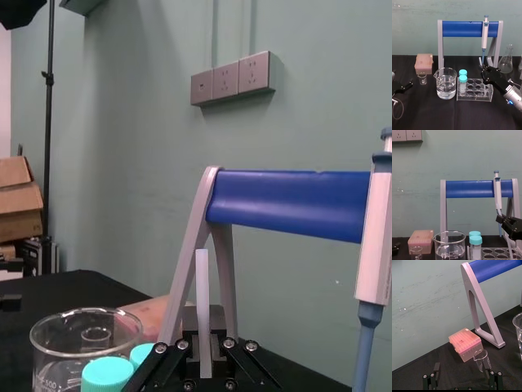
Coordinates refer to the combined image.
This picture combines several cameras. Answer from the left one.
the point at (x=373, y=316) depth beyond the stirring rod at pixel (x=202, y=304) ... 8.4 cm
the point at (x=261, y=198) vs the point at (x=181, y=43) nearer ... the point at (x=261, y=198)
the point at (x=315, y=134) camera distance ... 73.6 cm
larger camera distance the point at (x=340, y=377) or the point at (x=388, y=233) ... the point at (x=340, y=377)
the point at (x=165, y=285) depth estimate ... 111.3 cm
